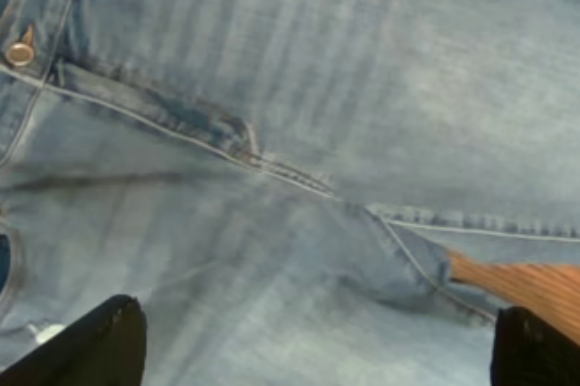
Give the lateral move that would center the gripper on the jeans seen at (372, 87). right by 3.6 cm
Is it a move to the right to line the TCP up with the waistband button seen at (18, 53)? nope
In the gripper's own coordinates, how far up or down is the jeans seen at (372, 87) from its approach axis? down by 8.7 cm
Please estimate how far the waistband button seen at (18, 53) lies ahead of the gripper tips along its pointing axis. 29.6 cm
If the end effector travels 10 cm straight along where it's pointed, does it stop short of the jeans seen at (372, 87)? yep
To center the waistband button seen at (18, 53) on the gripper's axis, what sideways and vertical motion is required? left by 20.6 cm, then down by 5.3 cm
